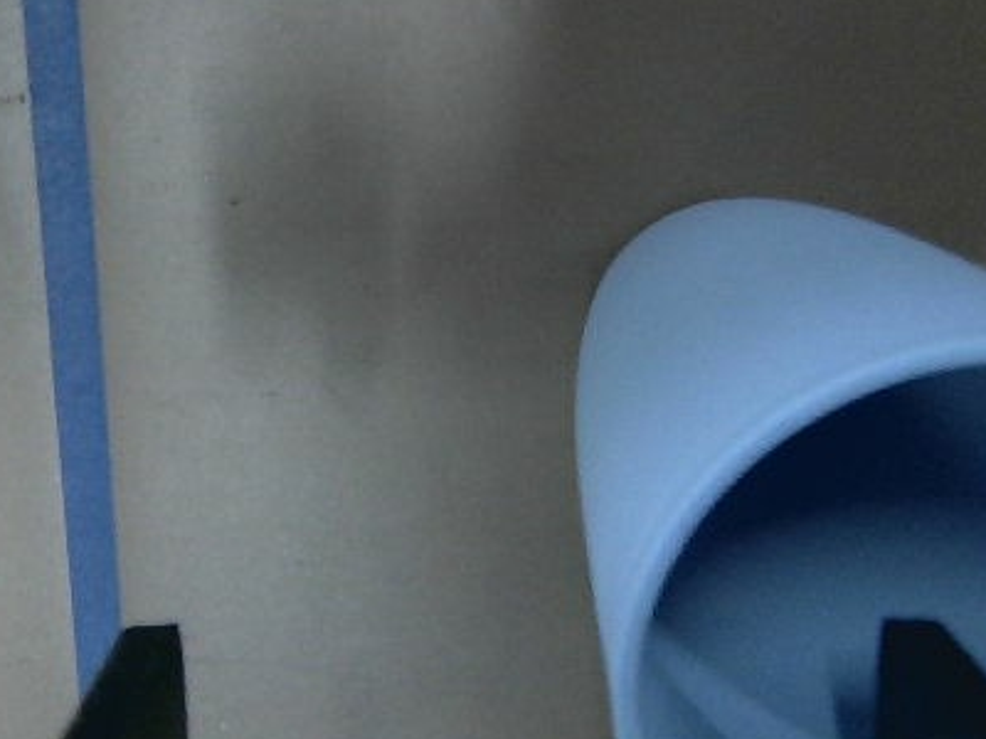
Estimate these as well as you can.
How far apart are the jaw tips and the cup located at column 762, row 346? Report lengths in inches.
Approx. 2.2 in
